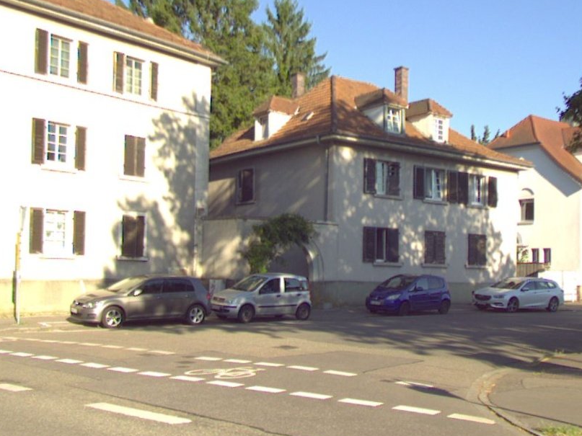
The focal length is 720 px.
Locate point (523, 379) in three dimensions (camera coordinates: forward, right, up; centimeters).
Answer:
(1078, 350, -237)

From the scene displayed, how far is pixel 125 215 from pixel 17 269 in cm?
623

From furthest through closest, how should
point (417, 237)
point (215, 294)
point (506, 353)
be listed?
point (417, 237) > point (215, 294) > point (506, 353)

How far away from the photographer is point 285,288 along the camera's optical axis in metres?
23.8

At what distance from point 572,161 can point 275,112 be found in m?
19.1

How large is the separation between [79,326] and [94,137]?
7500mm

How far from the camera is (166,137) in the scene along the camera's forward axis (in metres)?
27.2

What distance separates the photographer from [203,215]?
28.2 meters

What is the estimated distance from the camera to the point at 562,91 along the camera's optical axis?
46.3 ft

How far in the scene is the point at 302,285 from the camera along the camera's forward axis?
24053mm

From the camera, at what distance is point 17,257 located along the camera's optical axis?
73.6 feet

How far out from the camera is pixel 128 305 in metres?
20.3

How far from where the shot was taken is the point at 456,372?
11442 millimetres

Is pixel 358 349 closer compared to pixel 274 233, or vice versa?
pixel 358 349

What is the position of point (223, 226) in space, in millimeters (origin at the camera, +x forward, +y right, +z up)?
(27405, -2577, -341)

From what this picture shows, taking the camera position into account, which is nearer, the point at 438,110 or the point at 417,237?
the point at 417,237

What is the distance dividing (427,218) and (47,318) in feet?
60.9

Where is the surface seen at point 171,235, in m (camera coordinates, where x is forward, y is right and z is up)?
(27.23, -4.53, -0.65)

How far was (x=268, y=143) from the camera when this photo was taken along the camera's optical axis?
32.6 metres

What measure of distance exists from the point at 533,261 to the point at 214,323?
2475 centimetres

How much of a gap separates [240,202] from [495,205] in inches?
509

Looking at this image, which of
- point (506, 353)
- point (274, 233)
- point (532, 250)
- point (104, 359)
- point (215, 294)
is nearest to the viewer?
point (104, 359)

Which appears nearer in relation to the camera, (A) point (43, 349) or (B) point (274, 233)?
(A) point (43, 349)
